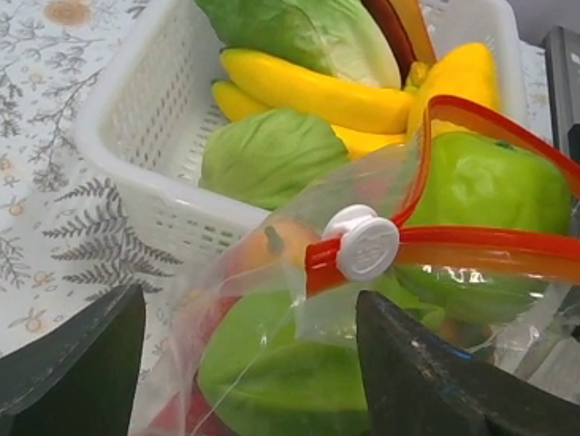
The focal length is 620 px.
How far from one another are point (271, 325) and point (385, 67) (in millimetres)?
334

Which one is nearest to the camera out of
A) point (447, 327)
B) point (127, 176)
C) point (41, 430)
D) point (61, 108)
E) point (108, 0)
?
point (41, 430)

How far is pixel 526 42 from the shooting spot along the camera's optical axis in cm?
79.1

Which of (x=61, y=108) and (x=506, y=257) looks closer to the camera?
(x=506, y=257)

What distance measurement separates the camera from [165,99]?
43.4 centimetres

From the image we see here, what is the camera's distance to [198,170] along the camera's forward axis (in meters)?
0.463

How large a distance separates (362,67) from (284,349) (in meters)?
0.330

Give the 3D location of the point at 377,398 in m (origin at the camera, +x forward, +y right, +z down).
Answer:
(0.123, 0.017, 0.035)

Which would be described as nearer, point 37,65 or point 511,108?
point 511,108

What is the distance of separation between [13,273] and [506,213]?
0.947 feet

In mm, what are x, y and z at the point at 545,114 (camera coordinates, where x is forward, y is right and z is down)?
(653, 262, -106)

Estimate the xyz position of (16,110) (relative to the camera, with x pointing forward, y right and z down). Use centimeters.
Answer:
(45.7, -20.6, -8.1)

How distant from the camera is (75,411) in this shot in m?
0.093

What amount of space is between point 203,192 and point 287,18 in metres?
0.185

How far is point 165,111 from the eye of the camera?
438 mm

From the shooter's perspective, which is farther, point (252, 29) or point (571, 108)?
point (571, 108)

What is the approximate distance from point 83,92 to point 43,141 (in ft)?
0.211

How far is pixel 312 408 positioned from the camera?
0.635ft

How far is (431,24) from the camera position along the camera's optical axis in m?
0.570

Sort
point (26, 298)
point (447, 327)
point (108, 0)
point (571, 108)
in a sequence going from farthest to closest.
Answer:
1. point (571, 108)
2. point (108, 0)
3. point (26, 298)
4. point (447, 327)

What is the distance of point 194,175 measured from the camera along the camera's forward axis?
1.507 feet

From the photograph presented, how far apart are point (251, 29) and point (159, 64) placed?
77 mm

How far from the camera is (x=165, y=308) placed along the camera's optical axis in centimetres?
38.6
